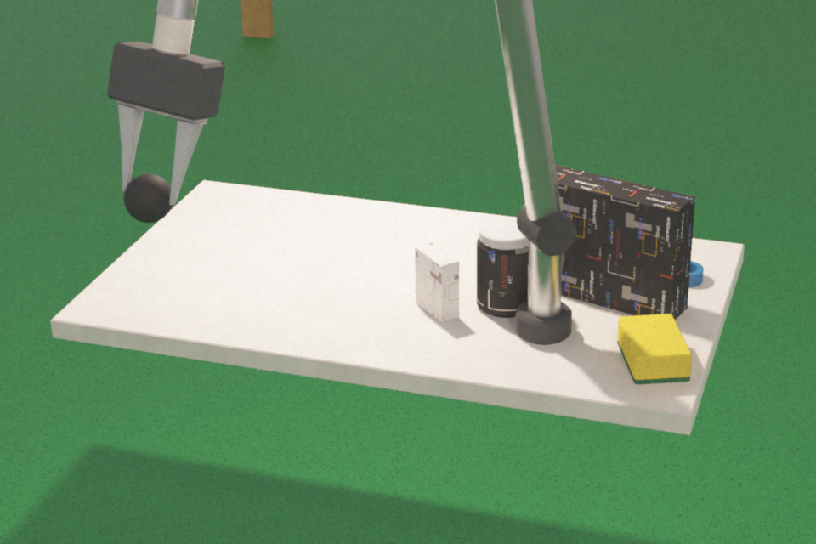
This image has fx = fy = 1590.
How far is the jar at (501,268) located from the sponge at (654,349), in meters? Return JSON.
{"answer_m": 0.24}
Could you tell me how long the jar is in the real world, in meters? Return JSON.
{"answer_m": 0.13}
Find the distance between the jar and the camera. (in meters) Return JSON.
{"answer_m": 2.12}
Set the gripper width for the jar: how wide is it, in meters? Return JSON.
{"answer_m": 0.07}
Check whether the width of the sponge at (654,349) is under 0.2 meters. Return JSON.
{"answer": true}
